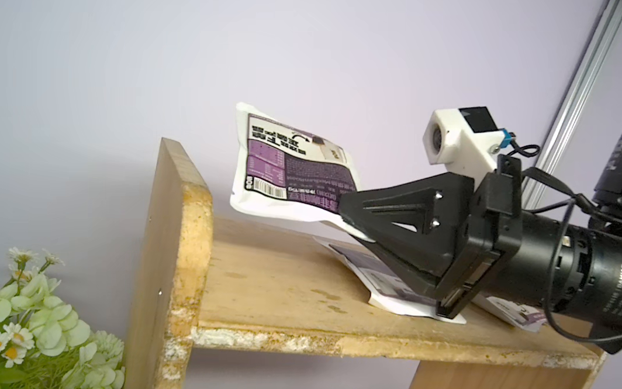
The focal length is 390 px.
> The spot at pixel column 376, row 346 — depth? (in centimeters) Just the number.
23.1
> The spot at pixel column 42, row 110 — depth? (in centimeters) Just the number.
45.1
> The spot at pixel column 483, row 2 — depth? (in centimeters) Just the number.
64.8
